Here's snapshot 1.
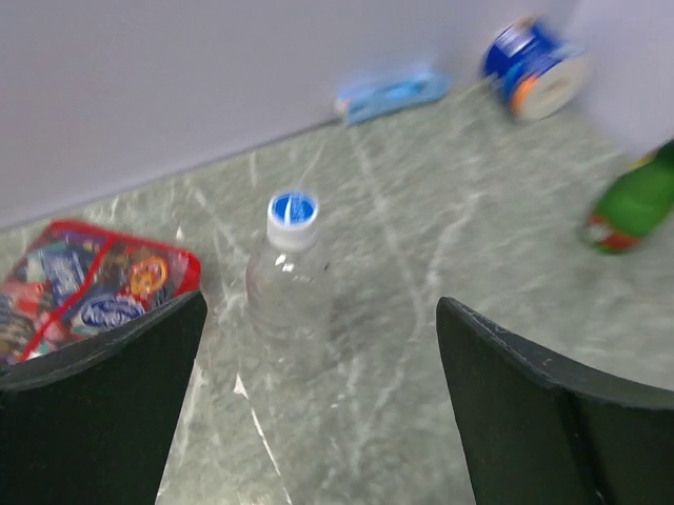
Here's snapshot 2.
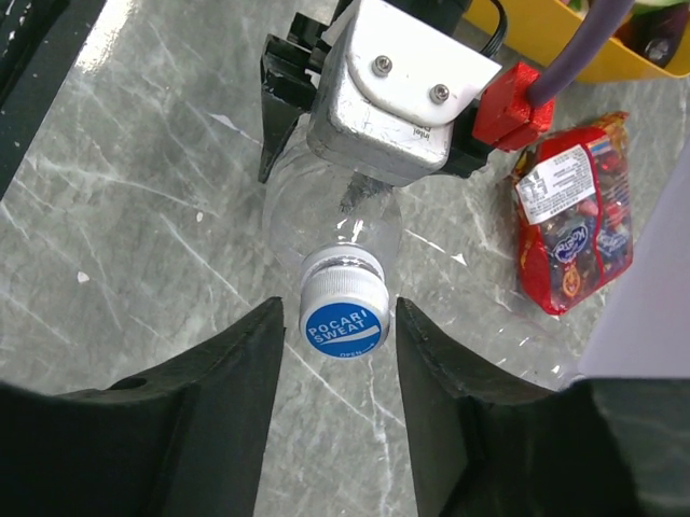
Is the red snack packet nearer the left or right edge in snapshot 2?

right

